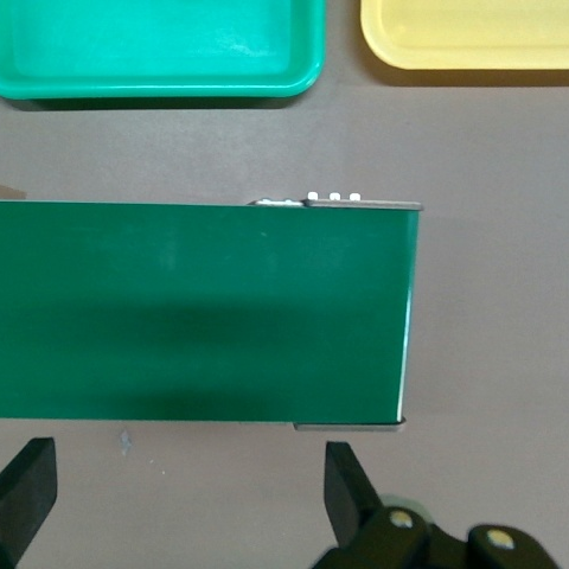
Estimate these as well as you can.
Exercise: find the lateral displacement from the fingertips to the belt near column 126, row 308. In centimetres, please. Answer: Maybe 5.3 cm to the left.
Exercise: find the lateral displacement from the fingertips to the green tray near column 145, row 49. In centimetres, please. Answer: Maybe 4.8 cm to the left.
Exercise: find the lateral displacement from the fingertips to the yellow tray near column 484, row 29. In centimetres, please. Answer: Maybe 21.1 cm to the right.
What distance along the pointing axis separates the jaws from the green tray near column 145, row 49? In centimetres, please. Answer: About 21.2 cm.
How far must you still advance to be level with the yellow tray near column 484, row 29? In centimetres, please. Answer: I'd say 21.0 cm.
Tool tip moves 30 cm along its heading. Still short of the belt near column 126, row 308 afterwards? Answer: no
